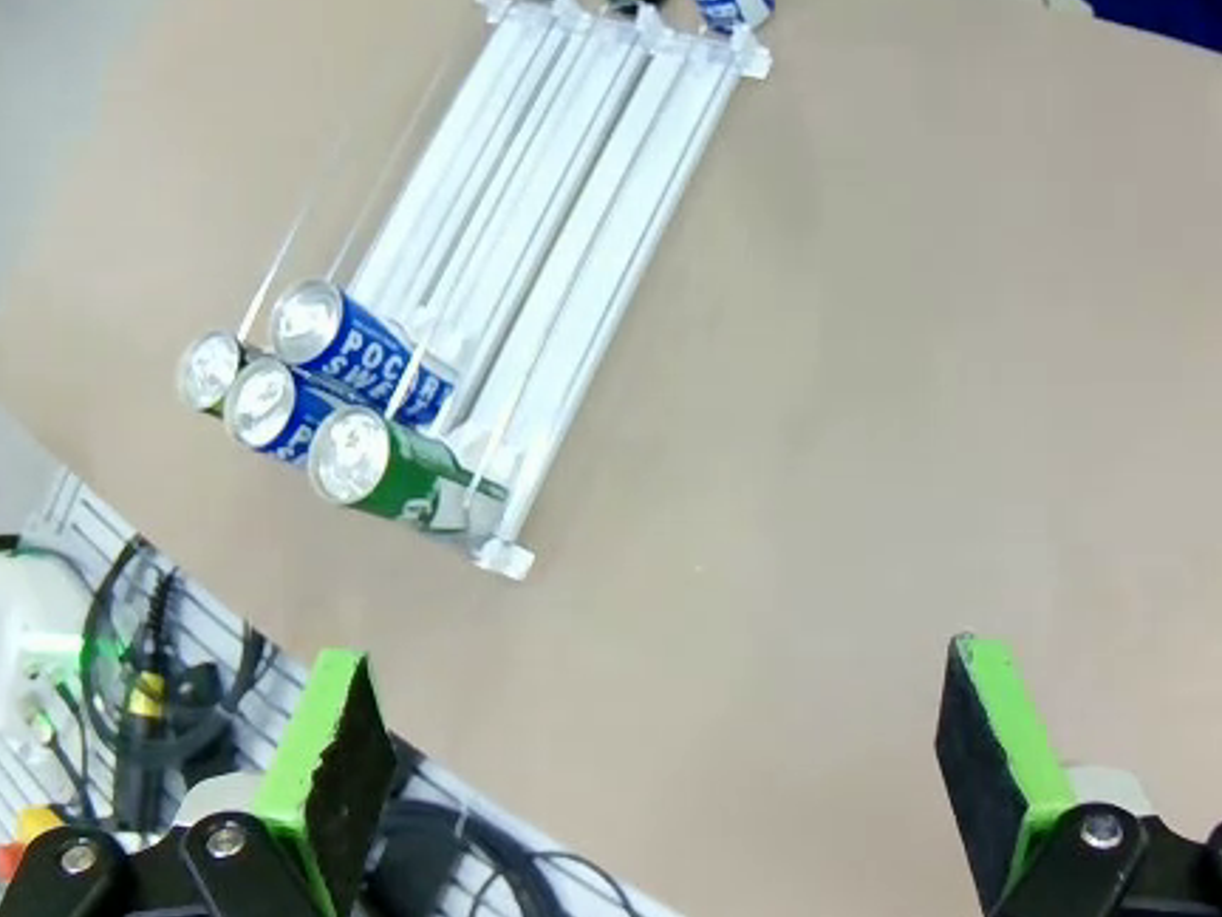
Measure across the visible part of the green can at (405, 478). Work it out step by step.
Real size ≈ 4.7 cm
Edges: (393, 516), (421, 433)
Size in pixels = sqrt((421 - 393)^2 + (516 - 433)^2) = 88 px
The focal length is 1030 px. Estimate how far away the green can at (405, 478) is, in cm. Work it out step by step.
Distance from the camera = focal length * real size / size in pixels = 1030 * 4.7 / 88 = 55.0 cm
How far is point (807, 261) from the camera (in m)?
0.618
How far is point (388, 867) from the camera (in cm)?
71.2
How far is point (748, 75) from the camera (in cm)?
67.6
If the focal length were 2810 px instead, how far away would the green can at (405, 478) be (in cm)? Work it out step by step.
Distance from the camera = focal length * real size / size in pixels = 2810 * 4.7 / 88 = 150.1 cm
